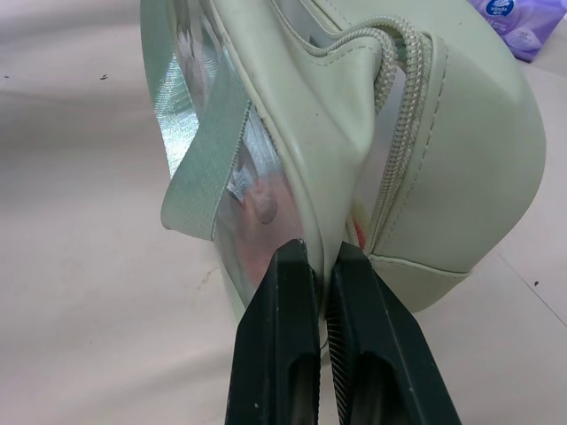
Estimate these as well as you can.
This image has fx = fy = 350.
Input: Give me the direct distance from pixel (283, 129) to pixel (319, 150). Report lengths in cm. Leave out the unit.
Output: 1
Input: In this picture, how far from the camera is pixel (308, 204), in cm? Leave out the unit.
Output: 8
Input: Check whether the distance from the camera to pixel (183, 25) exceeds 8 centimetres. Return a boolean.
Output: true
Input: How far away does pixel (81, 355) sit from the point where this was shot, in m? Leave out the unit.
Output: 0.18
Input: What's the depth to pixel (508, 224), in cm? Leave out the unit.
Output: 11
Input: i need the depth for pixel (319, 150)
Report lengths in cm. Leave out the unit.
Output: 8
